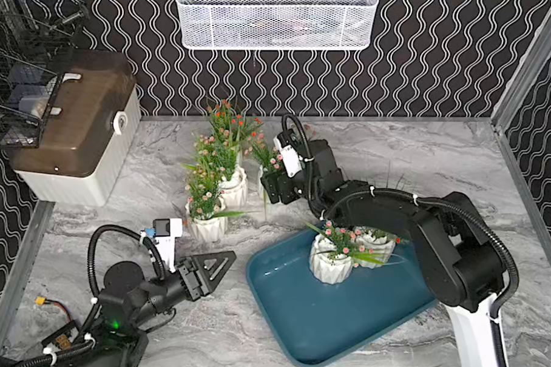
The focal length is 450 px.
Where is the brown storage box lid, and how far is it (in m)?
(101, 82), 1.011 m
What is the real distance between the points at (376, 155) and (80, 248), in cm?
74.3
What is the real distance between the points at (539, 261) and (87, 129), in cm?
99.5
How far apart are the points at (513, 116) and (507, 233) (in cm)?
37.3
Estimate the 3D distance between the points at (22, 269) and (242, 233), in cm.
48.8
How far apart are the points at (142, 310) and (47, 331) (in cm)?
30.6
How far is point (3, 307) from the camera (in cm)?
95.3
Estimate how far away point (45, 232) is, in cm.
101.7
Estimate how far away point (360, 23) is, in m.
0.957
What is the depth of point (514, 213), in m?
1.040
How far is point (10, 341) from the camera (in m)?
0.865
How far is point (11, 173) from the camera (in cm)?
95.8
